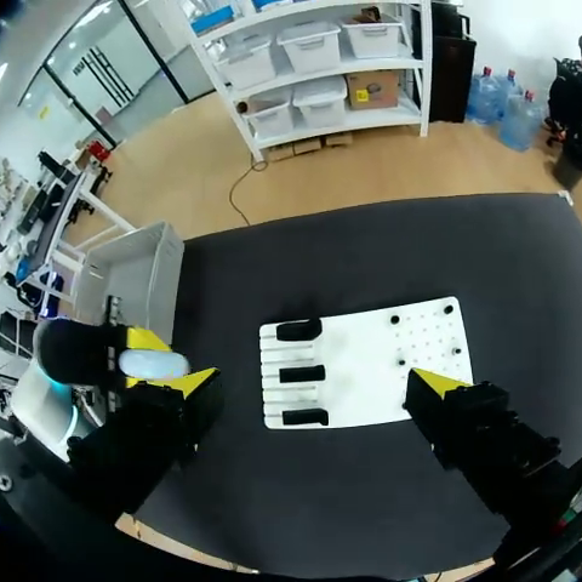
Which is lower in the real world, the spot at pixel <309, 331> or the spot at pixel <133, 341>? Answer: spot at pixel <309, 331>
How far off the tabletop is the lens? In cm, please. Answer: 35.8
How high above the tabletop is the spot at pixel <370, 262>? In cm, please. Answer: 0.0
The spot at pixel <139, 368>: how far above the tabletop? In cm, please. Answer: 22.8
